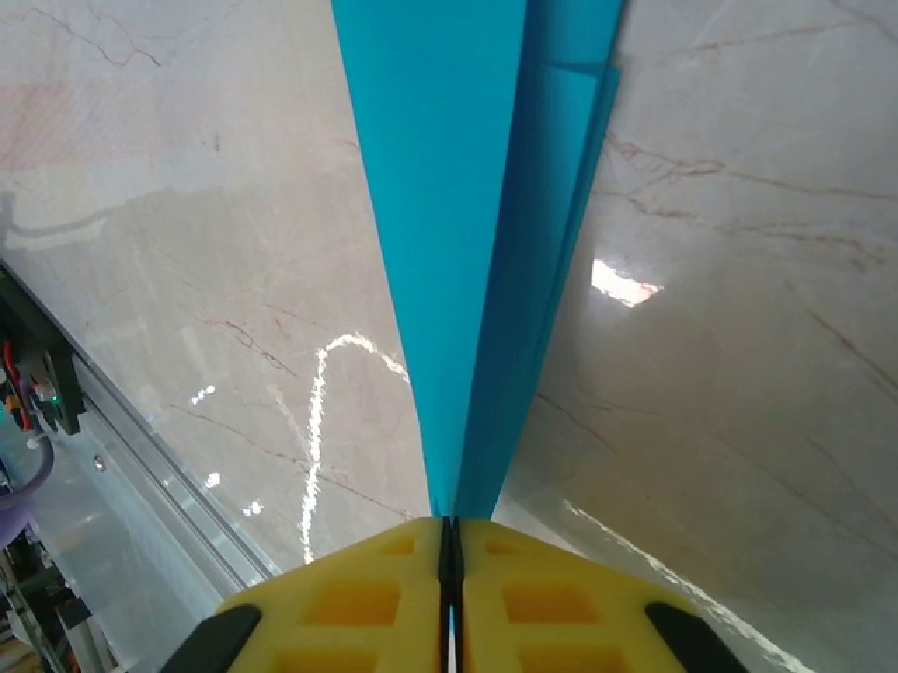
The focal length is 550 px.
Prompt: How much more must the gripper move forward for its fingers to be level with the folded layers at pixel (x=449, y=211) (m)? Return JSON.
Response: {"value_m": 0.016}

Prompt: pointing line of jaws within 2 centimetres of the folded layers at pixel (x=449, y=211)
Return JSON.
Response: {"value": false}

